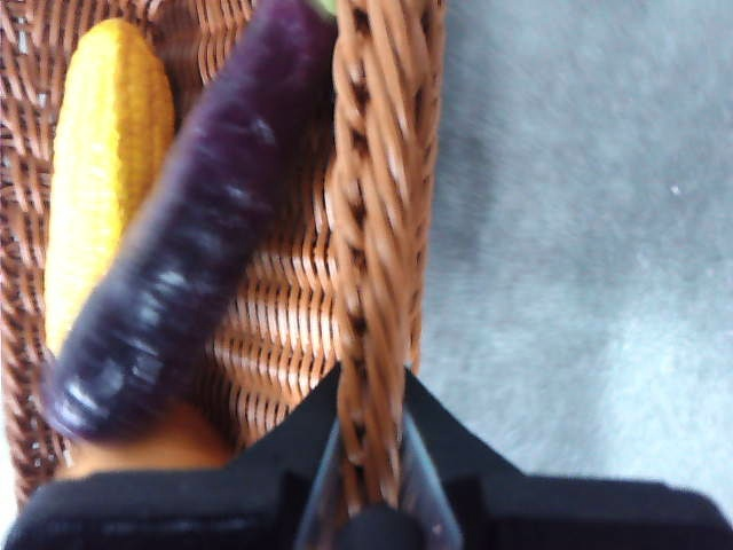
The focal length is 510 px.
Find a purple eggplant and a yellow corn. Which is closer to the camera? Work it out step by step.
Purple eggplant: at (196, 241), depth ~ 13.5 cm
Yellow corn: at (104, 150), depth ~ 15.9 cm
Comparison: 13.5 < 15.9
Closer to the camera: purple eggplant
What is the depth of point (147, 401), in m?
0.144
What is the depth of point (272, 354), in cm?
16.8
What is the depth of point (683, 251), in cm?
14.2
